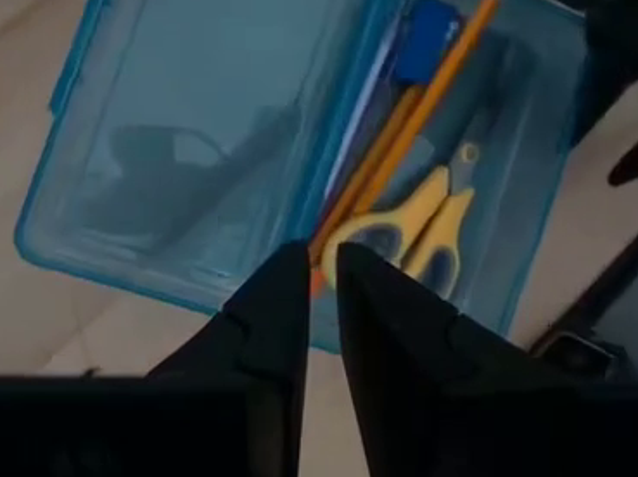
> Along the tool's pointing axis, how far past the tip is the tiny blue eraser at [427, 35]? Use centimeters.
22.4 centimeters
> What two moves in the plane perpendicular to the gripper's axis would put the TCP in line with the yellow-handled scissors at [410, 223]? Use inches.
2.5 inches right and 3.0 inches down
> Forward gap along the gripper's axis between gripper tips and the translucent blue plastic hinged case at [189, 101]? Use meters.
0.192 meters
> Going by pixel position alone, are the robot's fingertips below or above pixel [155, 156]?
Below
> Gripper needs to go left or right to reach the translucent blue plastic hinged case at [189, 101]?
Left
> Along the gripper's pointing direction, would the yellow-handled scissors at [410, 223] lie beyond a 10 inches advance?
No
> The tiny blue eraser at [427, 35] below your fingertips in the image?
No
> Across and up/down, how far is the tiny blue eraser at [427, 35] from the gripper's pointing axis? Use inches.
2.9 inches right and 0.8 inches up
